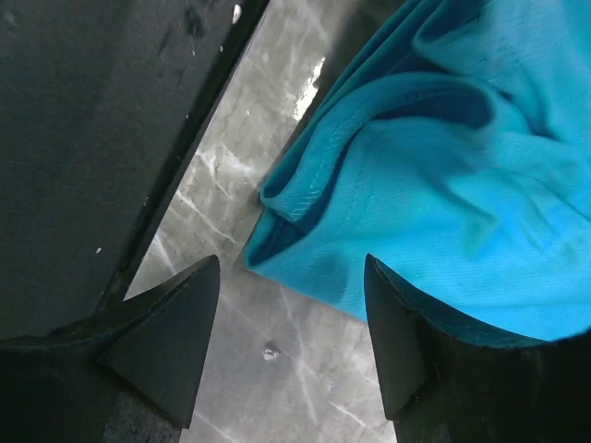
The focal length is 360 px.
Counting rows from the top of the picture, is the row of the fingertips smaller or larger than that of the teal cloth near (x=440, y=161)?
The row number is larger for the fingertips.
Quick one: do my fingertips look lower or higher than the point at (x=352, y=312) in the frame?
In the frame, the fingertips appear higher than the point at (x=352, y=312).
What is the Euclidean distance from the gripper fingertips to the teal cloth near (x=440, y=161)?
Right now, the teal cloth is 7.3 centimetres from the gripper tips.
